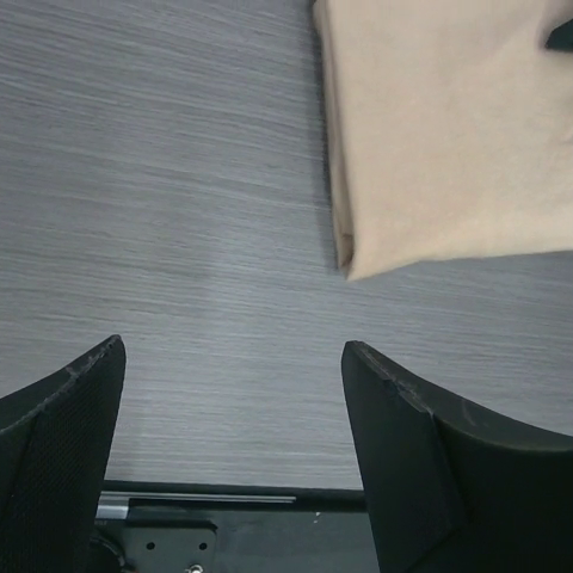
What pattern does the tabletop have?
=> fine streaky lines
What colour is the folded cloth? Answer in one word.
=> beige
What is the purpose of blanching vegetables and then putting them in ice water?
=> to stop them cooking further
The spot @ (x=464, y=137) is how far from the camera? Answer in a sentence.
=> From the viewpoint of this photo, the spot @ (x=464, y=137) is 32.7 centimeters away.
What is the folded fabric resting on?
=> a flat grey surface
